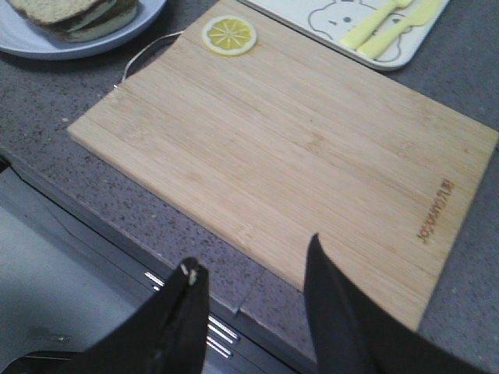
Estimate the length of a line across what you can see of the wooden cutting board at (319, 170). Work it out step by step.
True size ≈ 32.3 cm
Edges: (131, 77), (454, 238)
Size in pixels = √((454 − 131)² + (238 − 77)²) = 361 px
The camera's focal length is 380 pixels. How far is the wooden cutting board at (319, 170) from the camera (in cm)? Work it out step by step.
Depth = focal length × true size / size in pixels = 380 × 32.3 / 361 = 34.0 cm
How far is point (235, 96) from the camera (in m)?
0.37
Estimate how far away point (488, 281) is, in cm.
31.7
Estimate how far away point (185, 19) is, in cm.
43.5
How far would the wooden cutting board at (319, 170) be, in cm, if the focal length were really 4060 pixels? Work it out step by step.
Depth = focal length × true size / size in pixels = 4060 × 32.3 / 361 = 363.3 cm
